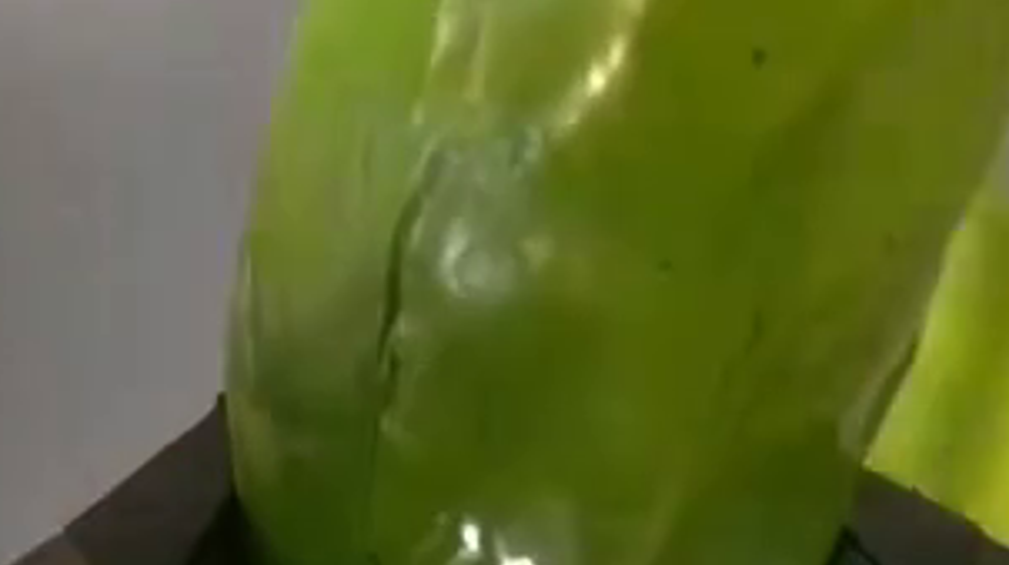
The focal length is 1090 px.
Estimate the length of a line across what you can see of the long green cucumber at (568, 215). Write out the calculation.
Real span ≈ 4.4 cm
Endpoints: (269, 150), (928, 294)
Span in the image = √((928 - 269)² + (294 - 150)²) = 675 px
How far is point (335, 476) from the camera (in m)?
0.071
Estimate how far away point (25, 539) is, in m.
0.261
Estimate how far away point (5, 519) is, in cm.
25.9
